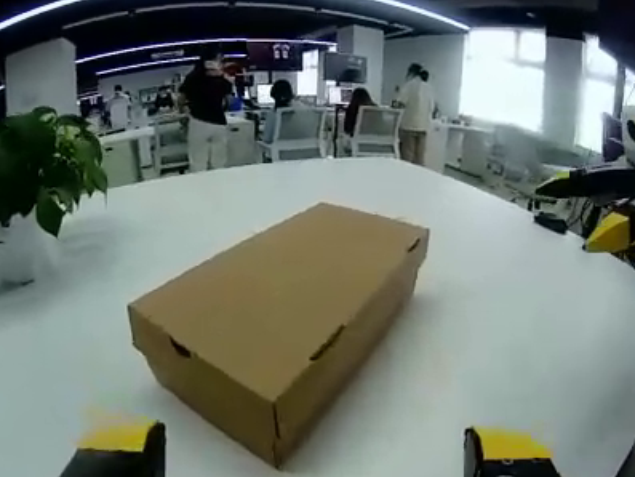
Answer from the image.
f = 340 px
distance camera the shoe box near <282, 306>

9.7 inches

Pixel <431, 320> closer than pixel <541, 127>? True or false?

true

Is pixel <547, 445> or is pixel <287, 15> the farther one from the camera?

pixel <287, 15>

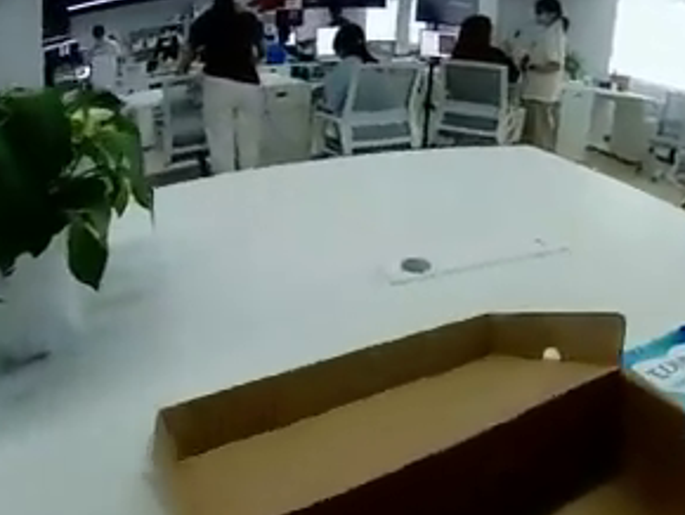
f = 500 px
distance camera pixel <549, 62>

122.2 inches

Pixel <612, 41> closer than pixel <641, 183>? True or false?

false

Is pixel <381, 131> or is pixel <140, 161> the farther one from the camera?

pixel <381, 131>

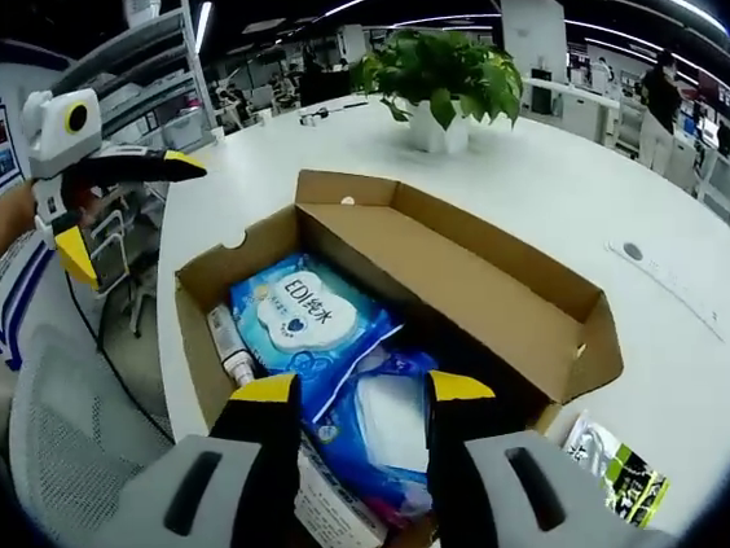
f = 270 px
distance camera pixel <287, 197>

19.7 inches

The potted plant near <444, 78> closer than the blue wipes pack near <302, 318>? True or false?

false

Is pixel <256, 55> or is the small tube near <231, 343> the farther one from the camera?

pixel <256, 55>

